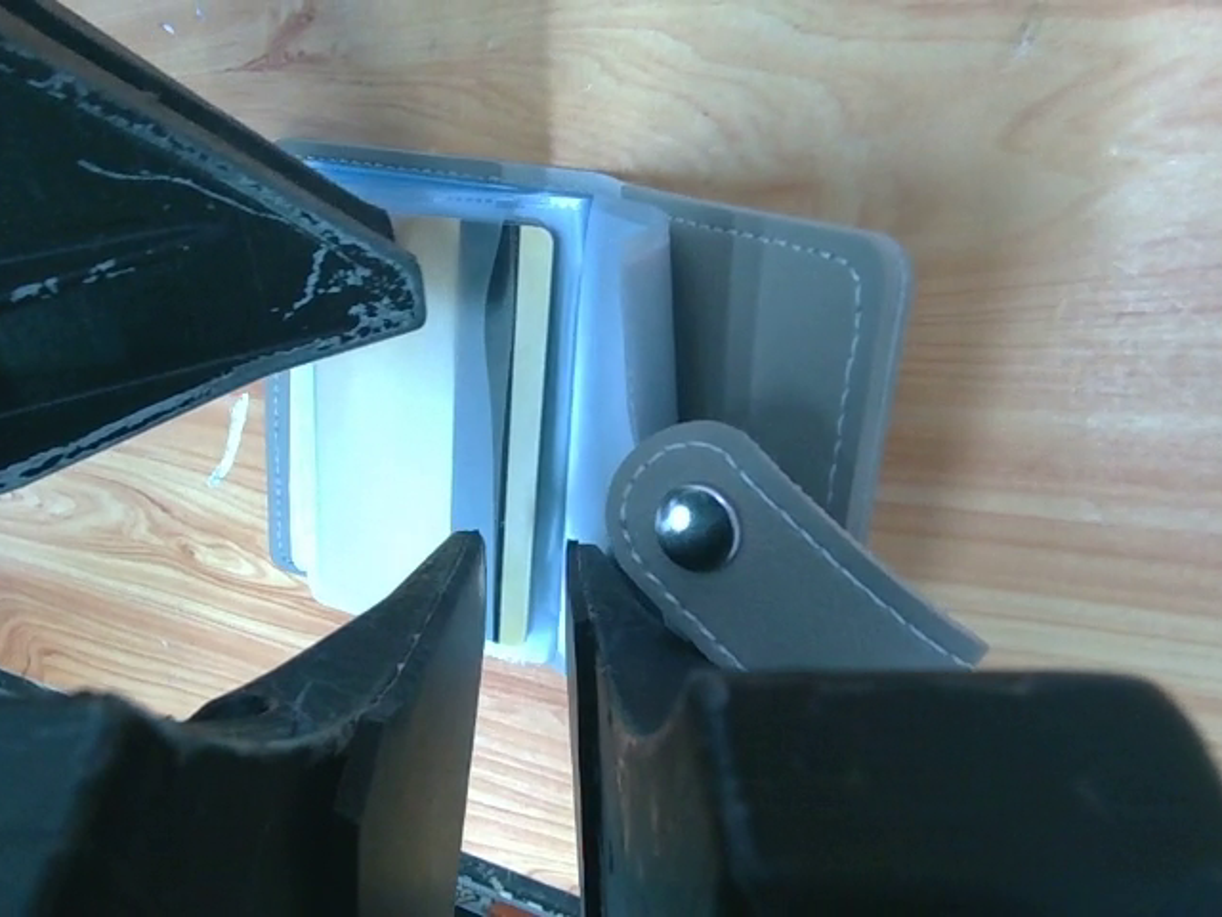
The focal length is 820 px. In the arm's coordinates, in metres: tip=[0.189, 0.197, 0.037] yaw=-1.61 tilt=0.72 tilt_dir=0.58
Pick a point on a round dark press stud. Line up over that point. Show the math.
Round dark press stud: pixel (695, 524)
Going straight down, the gripper lands at: (544, 536)
Gap right in the picture ~ 0.045 m
Gap up in the picture ~ 0.027 m
Picture right, in the arm's axes = (cos(yaw), sin(yaw)) = (cos(-1.61), sin(-1.61)) = (-0.039, -0.999)
Picture up, in the arm's axes = (-sin(yaw), cos(yaw)) = (0.999, -0.039)
Move = gap right * picture right + gap up * picture up = 0.045 * (-0.039, -0.999) + 0.027 * (0.999, -0.039) = (0.025, -0.046) m
Target = tip + move = (0.189, 0.197) + (0.025, -0.046) = (0.214, 0.151) m
Length of the move = sqrt(0.025**2 + (-0.046)**2) = 0.052 m
Lined up to begin with (within 0.02 m)? 0.052 >= 0.02, so no
